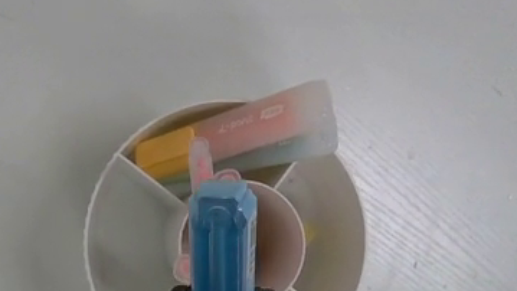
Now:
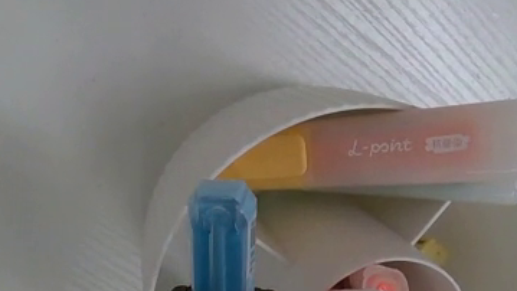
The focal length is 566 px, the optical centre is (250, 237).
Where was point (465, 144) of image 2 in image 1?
[283, 110]
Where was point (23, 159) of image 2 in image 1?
[12, 183]
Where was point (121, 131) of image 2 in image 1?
[84, 164]
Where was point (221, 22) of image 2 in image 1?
[154, 91]
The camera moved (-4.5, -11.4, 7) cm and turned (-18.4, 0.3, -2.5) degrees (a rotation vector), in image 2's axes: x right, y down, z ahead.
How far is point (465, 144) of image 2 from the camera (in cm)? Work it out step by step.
Same point in image 1: (283, 110)
Lens distortion: small
Without the rotation = (283, 110) rotated by (18.4, -0.3, 2.5) degrees = (295, -102)
Shift in y = -102 − 144 = -246 px
Pixels from centre = -102 − 237 = -339 px
Depth = (focal length × move down − pixels from centre × move ahead) ÷ shift = (566 × (-11.4) − (-339) × 7) ÷ (-246) = (-6452.4 − (-2373)) ÷ (-246) = -4079.4 ÷ (-246) = 16.6 cm
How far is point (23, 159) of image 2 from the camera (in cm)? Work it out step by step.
Same point in image 1: (12, 183)
Lens distortion: small
Without the rotation = (12, 183) rotated by (18.4, -0.3, 2.5) degrees = (-7, -26)
Shift in y = -26 − 159 = -185 px
Pixels from centre = -26 − 237 = -263 px
Depth = (focal length × move down − pixels from centre × move ahead) ÷ shift = (566 × (-11.4) − (-263) × 7) ÷ (-185) = (-6452.4 − (-1841)) ÷ (-185) = -4611.4 ÷ (-185) = 24.9 cm
